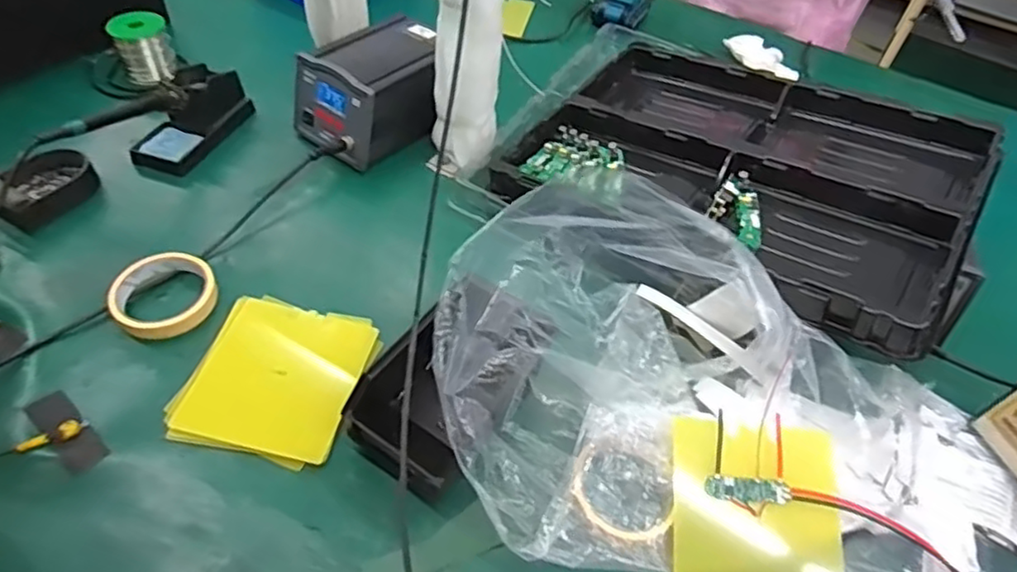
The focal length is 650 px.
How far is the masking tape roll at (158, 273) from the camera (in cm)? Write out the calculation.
Opposite edges: (106, 295), (218, 295)
True size: about 10.8 cm
Size in pixels = 218 - 106 = 112 px
Depth = focal length * true size / size in pixels = 650 * 10.8 / 112 = 62.7 cm
